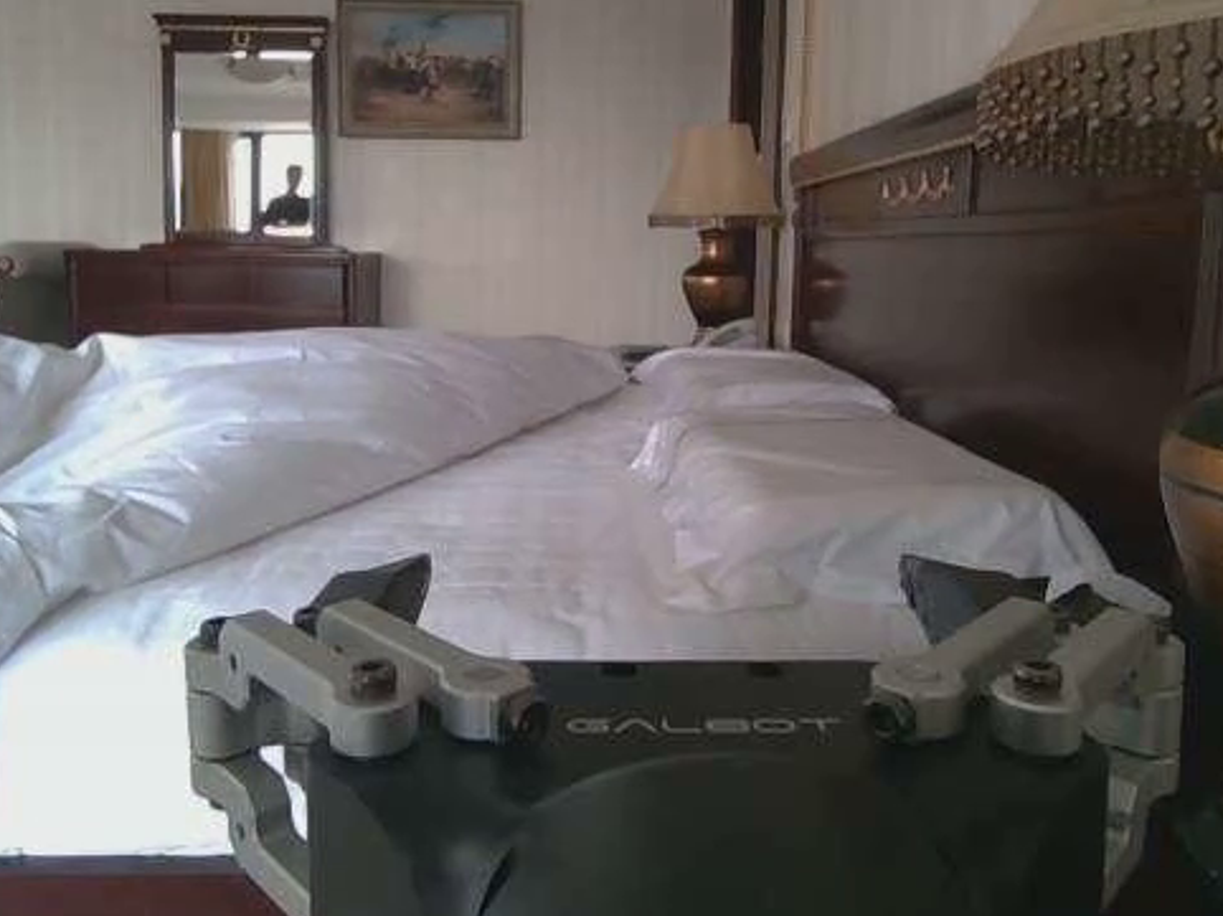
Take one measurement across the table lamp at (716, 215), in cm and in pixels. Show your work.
Actual size: about 54.4 cm
Edges: (682, 136), (750, 292)
Apparent size = sqrt((750 - 682)^2 + (292 - 136)^2) = 170 px
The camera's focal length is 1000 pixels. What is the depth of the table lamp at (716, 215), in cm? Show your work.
Depth = focal length * actual size / apparent size = 1000 * 54.4 / 170 = 320.0 cm
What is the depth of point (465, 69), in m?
4.409
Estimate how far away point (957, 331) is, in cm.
161.4
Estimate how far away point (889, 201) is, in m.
1.967
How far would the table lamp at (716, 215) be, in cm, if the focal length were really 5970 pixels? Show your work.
Depth = focal length * actual size / apparent size = 5970 * 54.4 / 170 = 1910.4 cm
